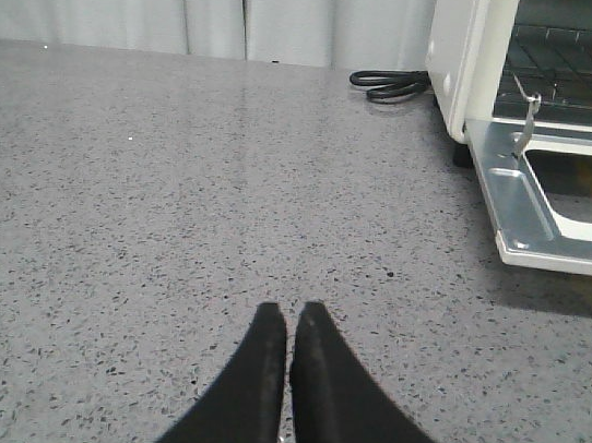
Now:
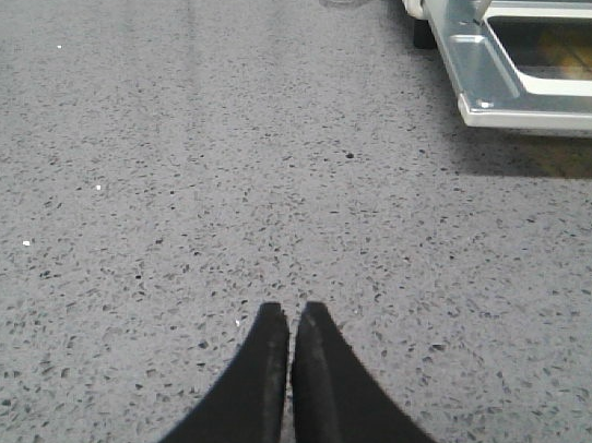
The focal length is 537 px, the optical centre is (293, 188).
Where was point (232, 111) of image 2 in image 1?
[282, 217]
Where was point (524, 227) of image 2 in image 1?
[555, 367]
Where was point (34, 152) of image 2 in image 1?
[105, 244]
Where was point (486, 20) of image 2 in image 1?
[524, 154]
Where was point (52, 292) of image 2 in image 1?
[117, 390]
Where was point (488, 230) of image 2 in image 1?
[520, 367]
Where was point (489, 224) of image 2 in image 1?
[521, 360]
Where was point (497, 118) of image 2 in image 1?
[532, 259]
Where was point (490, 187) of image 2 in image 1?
[524, 321]
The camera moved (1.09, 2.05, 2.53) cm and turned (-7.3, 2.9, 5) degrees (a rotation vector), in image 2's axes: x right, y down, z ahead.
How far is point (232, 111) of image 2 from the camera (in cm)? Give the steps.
Same point in image 1: (282, 217)
Lens distortion: small
With the camera's turn undone = (282, 217) rotated by (7.3, -2.9, -5) degrees = (254, 151)
Shift in y = 151 - 111 = 40 px
Pixels from centre = 151 - 188 = -37 px
Depth = (focal length × move down - pixels from centre × move ahead) / shift = (537 × 2.05 - (-37) × 2.53) / 40 = (1100.85 - (-93.61)) / 40 = 1194.46 / 40 = 29.9 cm
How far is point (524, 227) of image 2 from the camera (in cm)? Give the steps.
Same point in image 1: (555, 367)
Lens distortion: small
With the camera's turn undone = (555, 367) rotated by (7.3, -2.9, -5) degrees = (526, 270)
Shift in y = 270 - 227 = 43 px
Pixels from centre = 270 - 188 = 82 px
Depth = (focal length × move down - pixels from centre × move ahead) / shift = (537 × 2.05 - 82 × 2.53) / 43 = (1100.85 - 207.46) / 43 = 893.39 / 43 = 20.8 cm
